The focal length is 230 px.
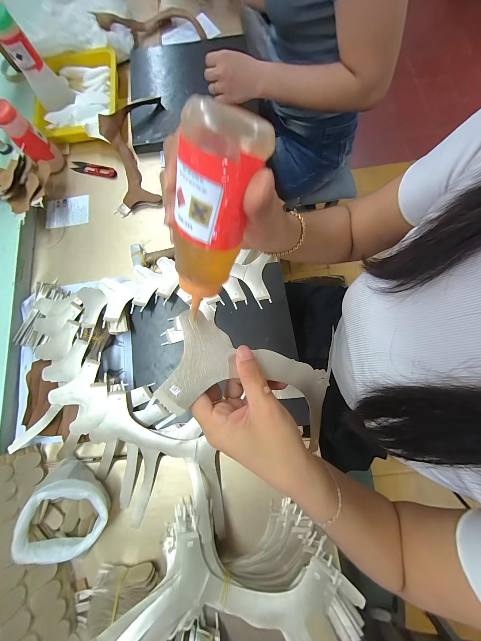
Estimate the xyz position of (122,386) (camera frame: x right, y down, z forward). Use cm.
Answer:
(-20.4, 11.5, 40.0)

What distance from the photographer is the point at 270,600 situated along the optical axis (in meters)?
0.31

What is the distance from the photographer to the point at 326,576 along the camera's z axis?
315 mm

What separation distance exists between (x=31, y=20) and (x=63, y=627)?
1.17 m

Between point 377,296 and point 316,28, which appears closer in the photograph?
point 377,296

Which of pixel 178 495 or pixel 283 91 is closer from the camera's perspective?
pixel 178 495

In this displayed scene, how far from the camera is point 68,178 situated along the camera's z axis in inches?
21.51

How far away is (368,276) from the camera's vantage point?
0.26m

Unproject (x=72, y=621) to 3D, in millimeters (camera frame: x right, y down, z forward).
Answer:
(-251, 450, 347)

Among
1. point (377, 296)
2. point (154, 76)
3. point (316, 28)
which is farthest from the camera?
point (154, 76)

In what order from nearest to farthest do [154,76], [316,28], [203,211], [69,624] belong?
[203,211] < [69,624] < [316,28] < [154,76]

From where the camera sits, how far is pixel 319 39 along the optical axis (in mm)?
436

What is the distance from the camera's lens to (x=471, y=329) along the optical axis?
0.17 metres

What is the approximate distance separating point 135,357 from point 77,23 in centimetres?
83.2

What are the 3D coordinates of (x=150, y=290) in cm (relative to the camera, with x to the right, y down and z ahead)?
(-17.0, -5.6, 43.6)

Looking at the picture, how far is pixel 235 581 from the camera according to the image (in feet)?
1.06

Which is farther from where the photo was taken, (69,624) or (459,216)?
(69,624)

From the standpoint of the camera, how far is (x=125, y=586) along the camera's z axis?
1.130ft

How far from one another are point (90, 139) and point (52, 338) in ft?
1.55

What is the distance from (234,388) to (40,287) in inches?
18.34

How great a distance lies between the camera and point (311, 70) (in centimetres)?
42.5

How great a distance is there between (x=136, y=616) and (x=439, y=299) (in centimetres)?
49.3

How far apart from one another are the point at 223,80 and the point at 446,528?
2.457ft
